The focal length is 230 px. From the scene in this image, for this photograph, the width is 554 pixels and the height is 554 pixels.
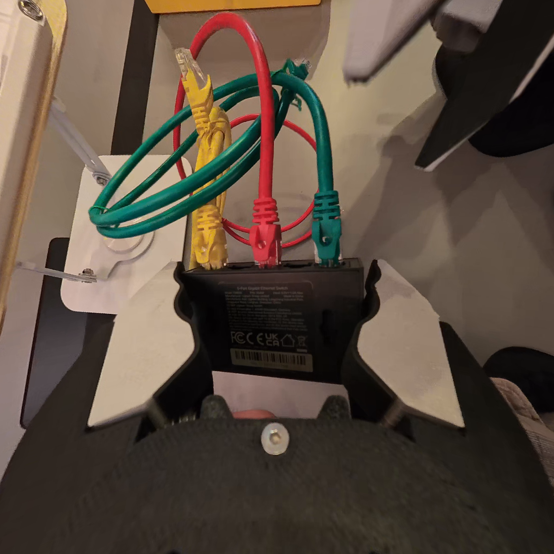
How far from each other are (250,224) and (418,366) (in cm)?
27.1

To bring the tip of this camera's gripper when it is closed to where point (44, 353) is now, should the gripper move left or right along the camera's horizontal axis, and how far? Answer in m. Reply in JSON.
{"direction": "left", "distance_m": 0.313}

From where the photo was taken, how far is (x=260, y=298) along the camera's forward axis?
10.2cm

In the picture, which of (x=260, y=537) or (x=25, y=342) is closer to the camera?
(x=260, y=537)

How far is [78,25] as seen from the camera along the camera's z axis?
1.256 ft

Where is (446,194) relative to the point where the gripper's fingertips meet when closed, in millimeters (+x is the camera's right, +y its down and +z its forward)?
(212, -93, 148)

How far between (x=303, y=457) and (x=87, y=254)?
0.39m

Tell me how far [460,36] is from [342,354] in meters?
0.20

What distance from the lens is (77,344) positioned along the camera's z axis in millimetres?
309

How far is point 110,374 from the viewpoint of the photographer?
66 millimetres

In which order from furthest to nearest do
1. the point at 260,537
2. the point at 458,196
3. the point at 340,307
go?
the point at 458,196
the point at 340,307
the point at 260,537

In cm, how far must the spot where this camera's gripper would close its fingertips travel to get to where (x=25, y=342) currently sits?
39.7

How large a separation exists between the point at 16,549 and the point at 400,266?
0.32 meters

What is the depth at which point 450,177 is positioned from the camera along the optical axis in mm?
293

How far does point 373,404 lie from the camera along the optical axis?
2.59 inches

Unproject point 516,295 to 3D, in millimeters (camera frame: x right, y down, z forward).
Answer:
(277, 22, 268)

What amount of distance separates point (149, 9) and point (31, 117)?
0.38 m

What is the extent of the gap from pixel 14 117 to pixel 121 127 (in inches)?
9.62

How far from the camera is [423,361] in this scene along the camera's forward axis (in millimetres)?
69

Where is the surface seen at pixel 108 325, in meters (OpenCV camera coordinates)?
(-0.059, 0.017, 0.081)

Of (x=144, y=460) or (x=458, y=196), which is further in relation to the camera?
(x=458, y=196)

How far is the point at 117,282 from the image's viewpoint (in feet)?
1.02

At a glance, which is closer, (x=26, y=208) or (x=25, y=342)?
(x=26, y=208)

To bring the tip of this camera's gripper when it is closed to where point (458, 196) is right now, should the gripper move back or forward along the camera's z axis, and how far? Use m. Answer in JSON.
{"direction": "forward", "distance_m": 0.147}

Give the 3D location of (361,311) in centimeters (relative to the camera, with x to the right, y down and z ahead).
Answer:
(3.4, 1.4, 9.2)

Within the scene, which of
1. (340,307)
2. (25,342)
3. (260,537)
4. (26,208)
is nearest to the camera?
(260,537)

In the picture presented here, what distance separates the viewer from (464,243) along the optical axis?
11.07 inches
